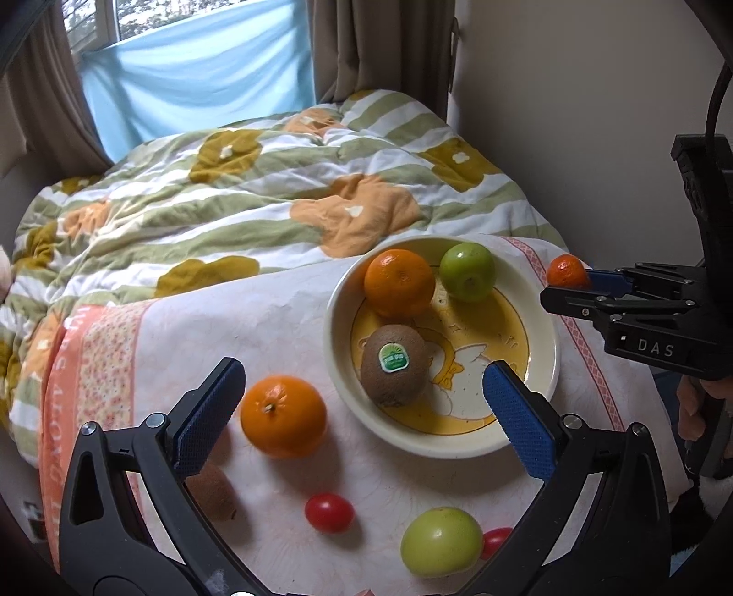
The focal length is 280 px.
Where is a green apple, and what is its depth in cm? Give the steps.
Pixel: (467, 270)
Edge pixels: (467, 242), (467, 301)
Span in pixels = 301 − 242 = 59 px
True span ≈ 5.1 cm
Distance from the camera = focal length × true span / span in pixels = 280 × 5.1 / 59 = 24.2 cm
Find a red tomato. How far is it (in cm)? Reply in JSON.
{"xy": [329, 514], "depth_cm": 13.2}
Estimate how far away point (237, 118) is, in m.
1.077
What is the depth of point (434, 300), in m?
0.254
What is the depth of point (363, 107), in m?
0.884
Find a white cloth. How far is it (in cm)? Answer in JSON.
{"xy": [265, 321], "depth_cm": 24.5}
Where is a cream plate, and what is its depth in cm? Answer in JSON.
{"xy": [451, 423], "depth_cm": 18.7}
